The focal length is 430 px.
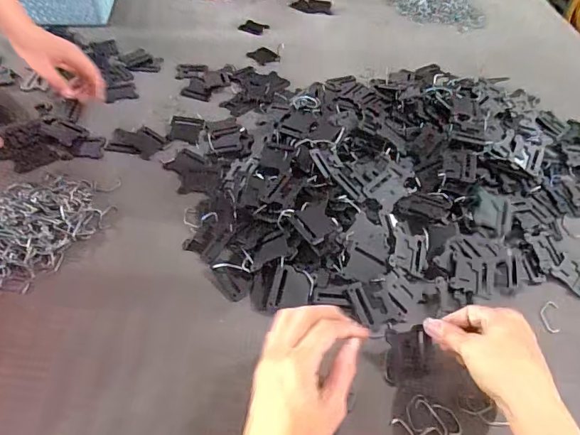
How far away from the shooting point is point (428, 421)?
376mm

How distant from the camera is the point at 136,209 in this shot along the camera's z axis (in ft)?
1.721

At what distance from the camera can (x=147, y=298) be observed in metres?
0.445

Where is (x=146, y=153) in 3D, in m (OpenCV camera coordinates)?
(-0.199, -0.088, 0.594)

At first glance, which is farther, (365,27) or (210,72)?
(365,27)

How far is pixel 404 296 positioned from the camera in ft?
1.489

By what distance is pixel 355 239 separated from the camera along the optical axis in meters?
0.472

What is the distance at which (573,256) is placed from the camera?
0.511 metres

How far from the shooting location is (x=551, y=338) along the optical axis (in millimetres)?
446

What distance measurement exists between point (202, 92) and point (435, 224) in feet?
1.373

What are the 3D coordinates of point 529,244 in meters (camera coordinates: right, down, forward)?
(0.283, 0.031, 0.508)

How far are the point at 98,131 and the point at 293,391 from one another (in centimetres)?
48.7

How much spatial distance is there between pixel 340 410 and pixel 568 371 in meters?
0.270

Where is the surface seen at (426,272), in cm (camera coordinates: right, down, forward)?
(15.0, 6.0, 47.2)

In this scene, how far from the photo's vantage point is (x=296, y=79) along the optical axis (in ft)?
2.458

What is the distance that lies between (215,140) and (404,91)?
324mm

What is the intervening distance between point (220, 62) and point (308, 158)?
0.346 meters

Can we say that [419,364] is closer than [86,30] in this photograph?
Yes

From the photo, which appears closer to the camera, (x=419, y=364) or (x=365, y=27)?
(x=419, y=364)

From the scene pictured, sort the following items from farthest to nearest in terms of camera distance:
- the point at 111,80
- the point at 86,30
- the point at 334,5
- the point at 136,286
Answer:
the point at 334,5 → the point at 86,30 → the point at 111,80 → the point at 136,286

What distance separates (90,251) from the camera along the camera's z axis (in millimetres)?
479

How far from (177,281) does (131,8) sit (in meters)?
0.737

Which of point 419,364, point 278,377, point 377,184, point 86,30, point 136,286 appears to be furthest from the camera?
point 86,30
